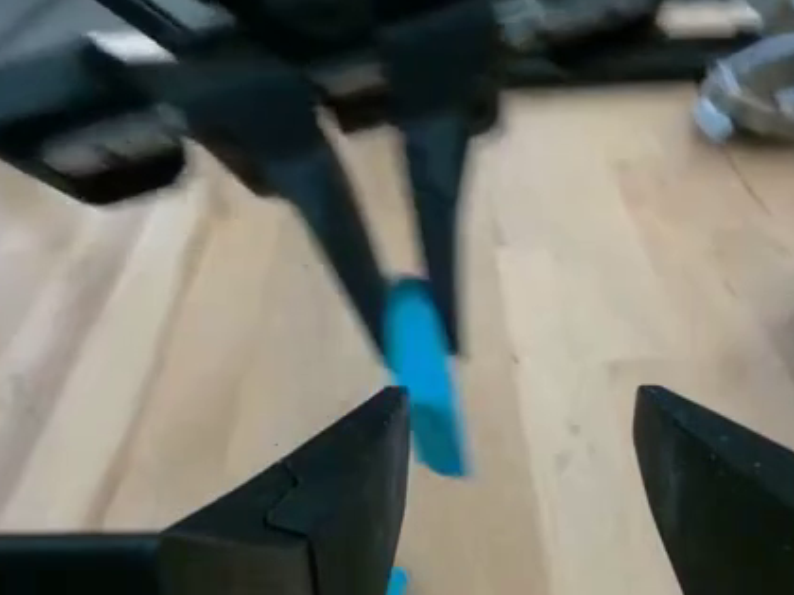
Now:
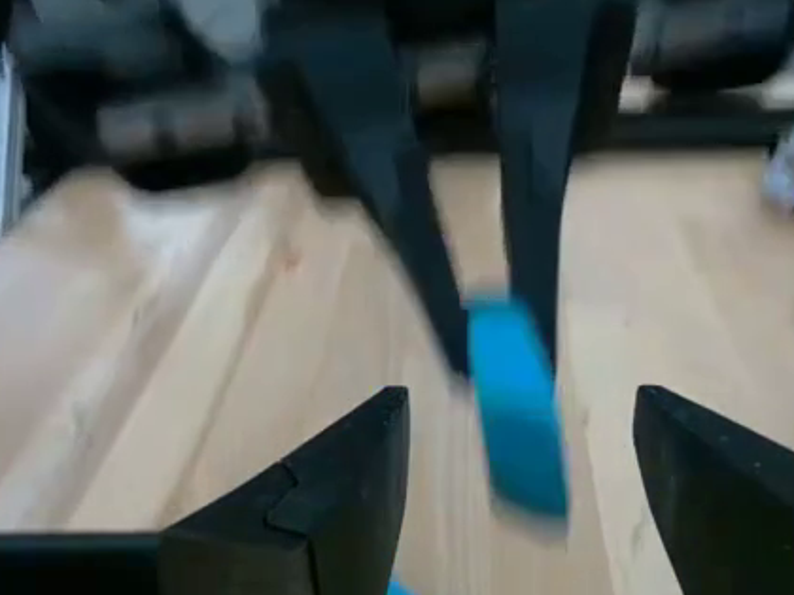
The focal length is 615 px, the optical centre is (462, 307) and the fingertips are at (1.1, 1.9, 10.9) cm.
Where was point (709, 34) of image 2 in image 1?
[588, 14]
